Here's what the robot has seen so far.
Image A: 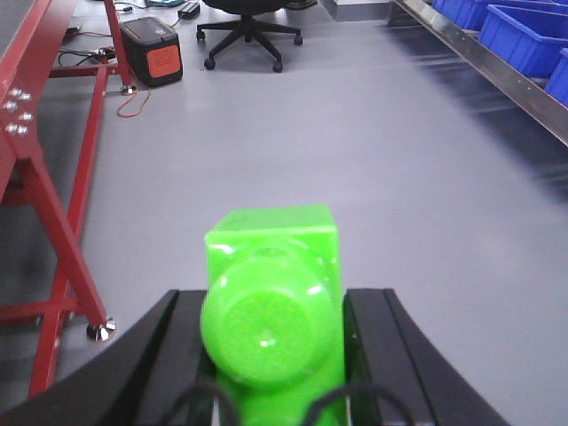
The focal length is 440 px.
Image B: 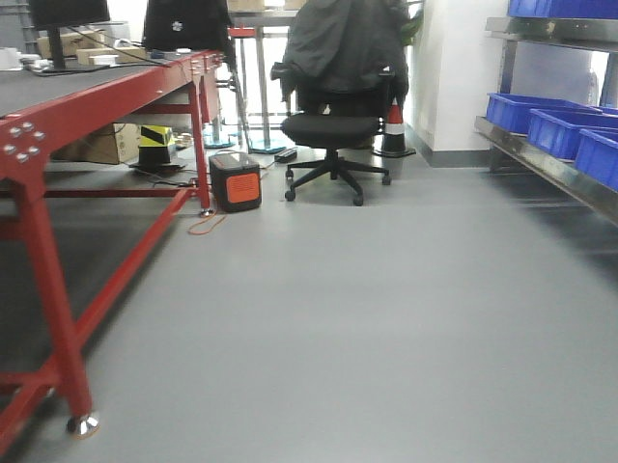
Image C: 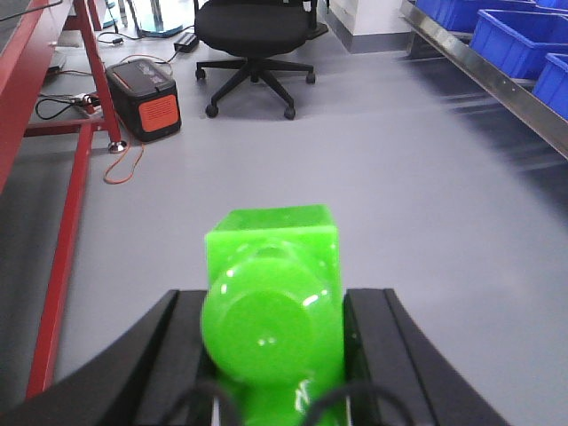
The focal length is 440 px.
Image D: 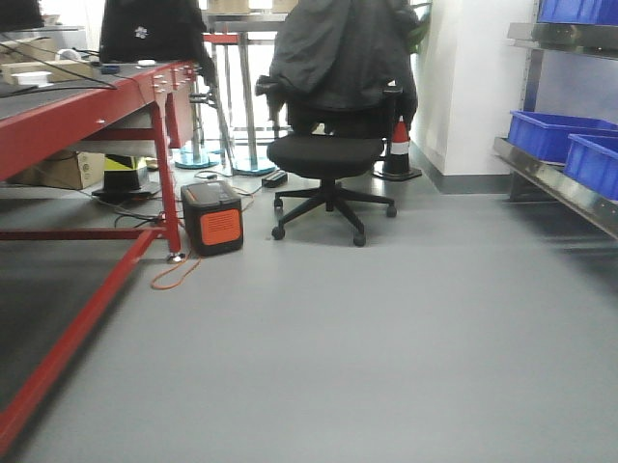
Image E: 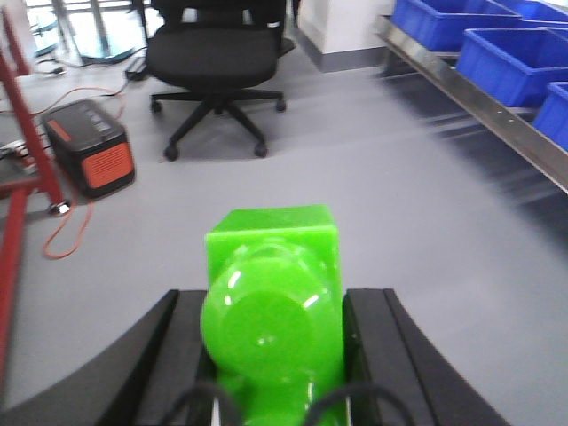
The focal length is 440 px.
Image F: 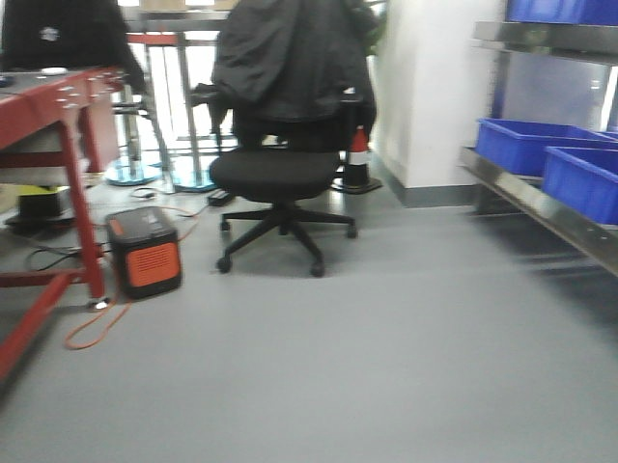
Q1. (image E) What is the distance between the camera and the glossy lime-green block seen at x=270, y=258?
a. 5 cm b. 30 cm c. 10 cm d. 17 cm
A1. c

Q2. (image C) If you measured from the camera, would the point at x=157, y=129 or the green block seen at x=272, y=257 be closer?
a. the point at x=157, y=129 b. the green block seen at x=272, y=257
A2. b

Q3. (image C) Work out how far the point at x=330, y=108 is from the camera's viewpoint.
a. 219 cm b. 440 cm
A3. a

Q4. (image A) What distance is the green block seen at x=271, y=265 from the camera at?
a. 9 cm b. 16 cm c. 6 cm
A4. a

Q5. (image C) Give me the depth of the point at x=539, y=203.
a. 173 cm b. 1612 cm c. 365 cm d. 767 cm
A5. a

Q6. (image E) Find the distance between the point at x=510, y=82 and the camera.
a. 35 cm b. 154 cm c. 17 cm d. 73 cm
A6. b

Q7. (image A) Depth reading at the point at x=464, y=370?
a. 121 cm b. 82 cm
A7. a

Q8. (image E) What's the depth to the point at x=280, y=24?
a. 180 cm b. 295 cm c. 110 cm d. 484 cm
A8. a

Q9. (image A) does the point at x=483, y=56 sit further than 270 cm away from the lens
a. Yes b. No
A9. b

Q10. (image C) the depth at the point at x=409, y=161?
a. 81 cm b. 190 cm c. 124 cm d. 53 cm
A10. b

